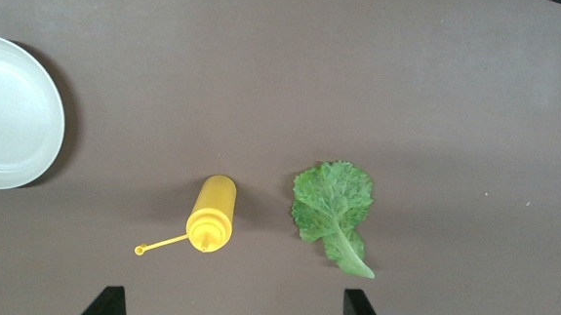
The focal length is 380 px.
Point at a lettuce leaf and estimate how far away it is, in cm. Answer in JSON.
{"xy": [333, 202], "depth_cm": 50.8}
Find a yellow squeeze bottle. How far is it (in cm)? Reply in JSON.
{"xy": [209, 222], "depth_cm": 37.6}
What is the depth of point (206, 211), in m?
0.388
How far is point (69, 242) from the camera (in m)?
0.543
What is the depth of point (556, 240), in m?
0.540
